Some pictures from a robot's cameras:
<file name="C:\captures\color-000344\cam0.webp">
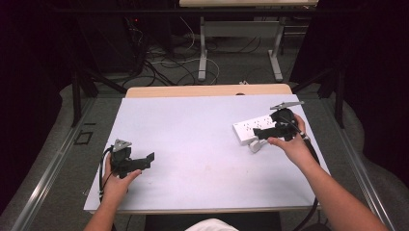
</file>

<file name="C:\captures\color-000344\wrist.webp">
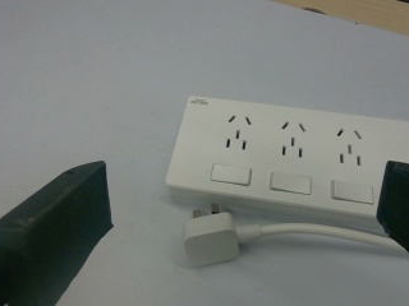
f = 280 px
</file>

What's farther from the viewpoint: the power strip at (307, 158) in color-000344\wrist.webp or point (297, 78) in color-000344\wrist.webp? point (297, 78) in color-000344\wrist.webp
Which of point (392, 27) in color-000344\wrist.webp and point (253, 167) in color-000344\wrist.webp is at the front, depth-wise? point (253, 167) in color-000344\wrist.webp
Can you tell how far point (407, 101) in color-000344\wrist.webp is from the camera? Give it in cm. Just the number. 25.6
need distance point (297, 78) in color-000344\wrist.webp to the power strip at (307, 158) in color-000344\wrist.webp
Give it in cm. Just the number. 10.7
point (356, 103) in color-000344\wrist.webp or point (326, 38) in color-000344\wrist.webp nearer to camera point (356, 103) in color-000344\wrist.webp
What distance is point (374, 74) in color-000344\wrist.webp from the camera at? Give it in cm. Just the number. 27.3
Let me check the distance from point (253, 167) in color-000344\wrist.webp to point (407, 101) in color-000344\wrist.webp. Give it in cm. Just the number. 17.4
